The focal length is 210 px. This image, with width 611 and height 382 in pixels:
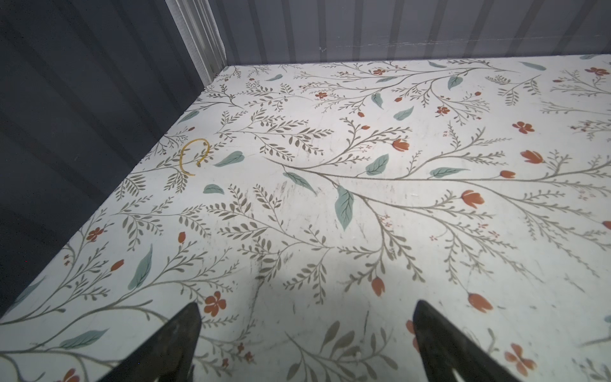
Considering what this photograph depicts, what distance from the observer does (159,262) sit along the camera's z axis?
0.546 feet

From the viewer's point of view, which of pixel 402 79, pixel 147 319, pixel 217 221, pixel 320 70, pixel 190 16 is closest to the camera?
pixel 147 319

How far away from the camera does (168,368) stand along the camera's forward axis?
77 millimetres

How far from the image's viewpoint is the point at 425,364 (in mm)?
85

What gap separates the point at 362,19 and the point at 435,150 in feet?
0.819

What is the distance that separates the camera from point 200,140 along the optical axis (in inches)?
10.03

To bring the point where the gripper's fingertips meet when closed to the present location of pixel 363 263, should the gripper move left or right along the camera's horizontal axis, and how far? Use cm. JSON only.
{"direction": "right", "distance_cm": 4.0}

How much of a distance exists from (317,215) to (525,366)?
0.137 m

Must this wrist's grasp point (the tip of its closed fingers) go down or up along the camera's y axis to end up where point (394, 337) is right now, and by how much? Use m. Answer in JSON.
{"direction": "down", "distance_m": 0.026}

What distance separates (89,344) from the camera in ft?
0.450

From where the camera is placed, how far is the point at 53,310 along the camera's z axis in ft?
0.503

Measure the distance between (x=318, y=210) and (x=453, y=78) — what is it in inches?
9.78

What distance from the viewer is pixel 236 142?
0.244 metres

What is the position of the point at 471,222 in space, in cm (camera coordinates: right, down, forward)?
(12.0, 2.1, 15.5)

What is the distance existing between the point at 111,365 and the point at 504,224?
26.9cm

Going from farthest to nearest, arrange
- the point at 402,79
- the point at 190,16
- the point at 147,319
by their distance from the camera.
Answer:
the point at 190,16 → the point at 402,79 → the point at 147,319

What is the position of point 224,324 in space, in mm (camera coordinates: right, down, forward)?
(-51, 78, 135)

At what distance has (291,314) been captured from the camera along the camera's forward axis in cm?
13.4

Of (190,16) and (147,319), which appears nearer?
(147,319)

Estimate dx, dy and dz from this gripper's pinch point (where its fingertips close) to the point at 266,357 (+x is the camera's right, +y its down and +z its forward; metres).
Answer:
(-0.021, 0.038, 0.028)

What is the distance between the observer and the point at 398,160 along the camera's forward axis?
0.200 metres

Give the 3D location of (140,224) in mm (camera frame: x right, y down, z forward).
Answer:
(-147, 28, 190)

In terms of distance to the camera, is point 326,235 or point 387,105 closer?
point 326,235

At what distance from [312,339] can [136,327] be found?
11.6cm

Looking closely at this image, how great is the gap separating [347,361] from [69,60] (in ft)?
1.178

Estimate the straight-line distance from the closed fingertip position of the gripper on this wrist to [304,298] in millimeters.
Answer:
47

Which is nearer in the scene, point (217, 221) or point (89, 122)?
point (217, 221)
